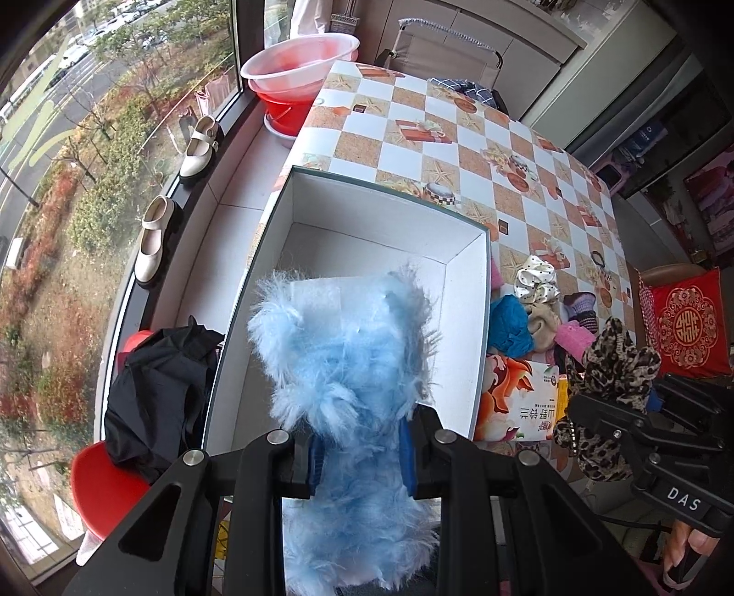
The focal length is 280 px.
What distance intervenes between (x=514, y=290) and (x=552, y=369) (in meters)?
0.132

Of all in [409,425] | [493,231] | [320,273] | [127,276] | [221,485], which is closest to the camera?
[221,485]

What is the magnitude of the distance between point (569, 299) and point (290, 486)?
452 mm

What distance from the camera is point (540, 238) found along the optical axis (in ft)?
1.307

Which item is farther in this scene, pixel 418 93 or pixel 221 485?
pixel 418 93

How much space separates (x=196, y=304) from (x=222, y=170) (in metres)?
0.478

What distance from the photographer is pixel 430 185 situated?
1.230ft

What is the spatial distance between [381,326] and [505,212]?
419 millimetres

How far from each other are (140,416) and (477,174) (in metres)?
0.701

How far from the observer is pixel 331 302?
0.278 feet

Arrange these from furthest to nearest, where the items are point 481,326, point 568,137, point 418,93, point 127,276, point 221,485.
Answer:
point 568,137, point 127,276, point 418,93, point 481,326, point 221,485

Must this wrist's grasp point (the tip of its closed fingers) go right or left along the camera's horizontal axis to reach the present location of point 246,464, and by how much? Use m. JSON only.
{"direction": "left", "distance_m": 0.031}

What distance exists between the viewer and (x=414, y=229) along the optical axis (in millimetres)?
291

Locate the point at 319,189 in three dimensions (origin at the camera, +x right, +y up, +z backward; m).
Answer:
(-0.040, 0.120, -0.254)

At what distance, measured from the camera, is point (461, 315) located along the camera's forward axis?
27.6cm

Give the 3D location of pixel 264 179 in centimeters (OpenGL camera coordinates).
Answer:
(-36.3, 50.2, -93.8)

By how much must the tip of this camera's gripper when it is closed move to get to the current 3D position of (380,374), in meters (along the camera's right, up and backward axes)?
(0.007, 0.016, 0.045)

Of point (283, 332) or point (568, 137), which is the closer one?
point (283, 332)

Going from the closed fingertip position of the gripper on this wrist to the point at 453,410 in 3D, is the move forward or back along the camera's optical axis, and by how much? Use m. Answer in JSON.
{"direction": "forward", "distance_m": 0.110}

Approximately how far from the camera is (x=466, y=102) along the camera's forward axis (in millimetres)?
440

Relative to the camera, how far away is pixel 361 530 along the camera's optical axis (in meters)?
0.078

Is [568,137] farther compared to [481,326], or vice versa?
[568,137]

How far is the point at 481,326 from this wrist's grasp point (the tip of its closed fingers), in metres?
0.150

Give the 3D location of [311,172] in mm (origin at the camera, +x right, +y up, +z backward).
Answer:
(-45, 128, -232)

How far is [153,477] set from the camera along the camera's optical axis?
0.348 meters

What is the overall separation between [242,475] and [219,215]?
1.019 meters

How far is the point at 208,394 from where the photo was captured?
0.409 m
